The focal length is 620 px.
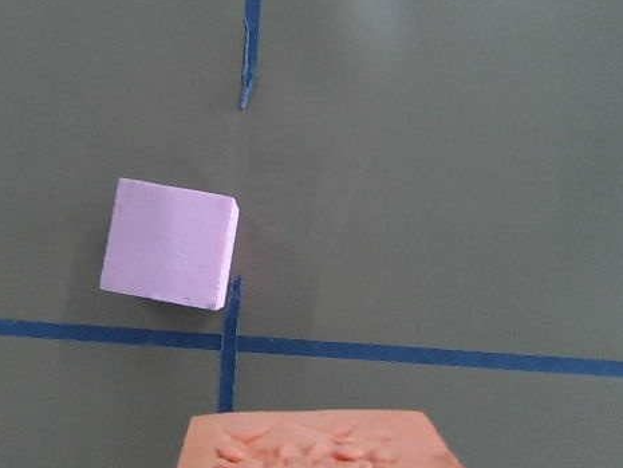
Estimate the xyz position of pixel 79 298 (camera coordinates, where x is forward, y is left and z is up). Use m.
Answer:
(0.378, 0.143, -0.040)

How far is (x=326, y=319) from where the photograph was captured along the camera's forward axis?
391mm

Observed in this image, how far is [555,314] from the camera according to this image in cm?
40.4

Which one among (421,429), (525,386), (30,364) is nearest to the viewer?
(421,429)

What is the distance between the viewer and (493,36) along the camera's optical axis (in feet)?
1.35

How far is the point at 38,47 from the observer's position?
1.265ft

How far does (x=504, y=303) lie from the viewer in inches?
15.82

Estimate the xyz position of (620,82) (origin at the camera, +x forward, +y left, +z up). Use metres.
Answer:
(0.418, -0.203, 0.100)

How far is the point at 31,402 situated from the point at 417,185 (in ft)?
0.90

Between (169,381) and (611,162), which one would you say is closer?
(169,381)

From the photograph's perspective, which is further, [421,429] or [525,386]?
[525,386]

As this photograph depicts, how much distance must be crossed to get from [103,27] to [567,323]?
13.80 inches

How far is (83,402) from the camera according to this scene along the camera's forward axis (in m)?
0.37

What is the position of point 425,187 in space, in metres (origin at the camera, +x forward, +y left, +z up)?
(0.402, -0.073, 0.030)

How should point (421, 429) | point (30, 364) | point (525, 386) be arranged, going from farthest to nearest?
point (525, 386) → point (30, 364) → point (421, 429)

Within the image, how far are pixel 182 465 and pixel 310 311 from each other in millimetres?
257

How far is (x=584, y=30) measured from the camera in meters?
0.42

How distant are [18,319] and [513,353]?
0.31 m

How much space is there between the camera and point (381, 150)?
0.40 meters

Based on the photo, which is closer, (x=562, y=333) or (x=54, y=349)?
(x=54, y=349)

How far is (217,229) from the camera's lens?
33.0cm

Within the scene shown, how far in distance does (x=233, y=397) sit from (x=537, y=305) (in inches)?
7.84

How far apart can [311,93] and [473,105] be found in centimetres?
10.6
